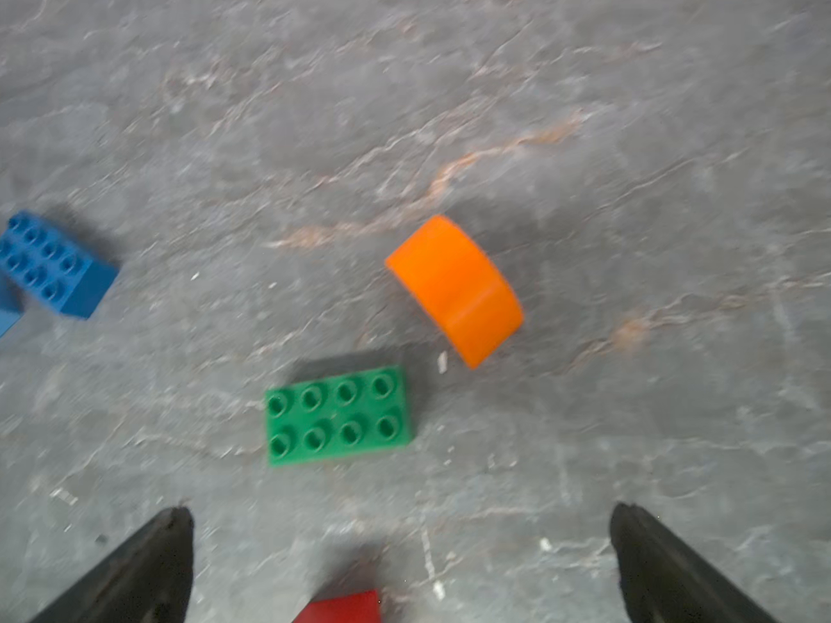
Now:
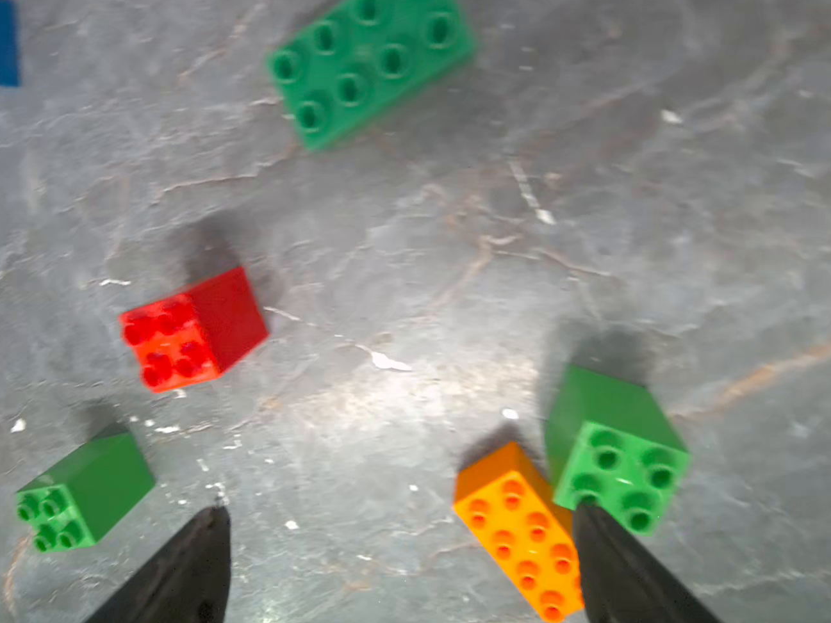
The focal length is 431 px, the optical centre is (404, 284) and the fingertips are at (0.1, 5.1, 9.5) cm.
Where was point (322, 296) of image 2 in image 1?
[233, 587]
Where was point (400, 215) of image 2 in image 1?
[324, 538]
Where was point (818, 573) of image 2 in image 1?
out of view
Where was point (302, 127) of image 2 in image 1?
[270, 451]
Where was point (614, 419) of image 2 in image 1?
out of view
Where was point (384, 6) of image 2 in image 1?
[355, 396]
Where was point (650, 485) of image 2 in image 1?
out of view
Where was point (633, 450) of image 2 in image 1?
out of view
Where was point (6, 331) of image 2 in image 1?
out of view
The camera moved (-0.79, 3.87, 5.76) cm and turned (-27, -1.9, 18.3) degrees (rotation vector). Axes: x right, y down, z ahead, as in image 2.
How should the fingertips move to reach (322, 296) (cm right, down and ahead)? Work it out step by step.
Same point in image 1: (233, 587)
Lens distortion: small, but non-square pixels can throw off triangulation
Depth ≈ 18.4 cm
Right of the camera = (x - centre x) × depth / focal length = (322 - 404) × 18.4 / 431 = -3.5 cm
Down from the camera = (y - centre y) × depth / focal length = (296 - 284) × 18.4 / 431 = 0.5 cm
Offset = (right, down, depth) - fingertips = (-3.5, 0.5, 18.4) - (0.1, 5.1, 9.5) = (-3.6, -4.6, 8.9) cm
Is that point where the fingertips would close? no
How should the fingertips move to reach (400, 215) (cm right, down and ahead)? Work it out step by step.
Same point in image 1: (324, 538)
Lens distortion: small, but non-square pixels can throw off triangulation
Depth ≈ 16.9 cm
Right of the camera ≈ -0.2 cm
Down from the camera ≈ -2.5 cm
Offset = (right, down, depth) - fingertips = (-0.2, -2.5, 16.9) - (0.1, 5.1, 9.5) = (-0.3, -7.6, 7.4) cm
Is that point where the fingertips would close? no
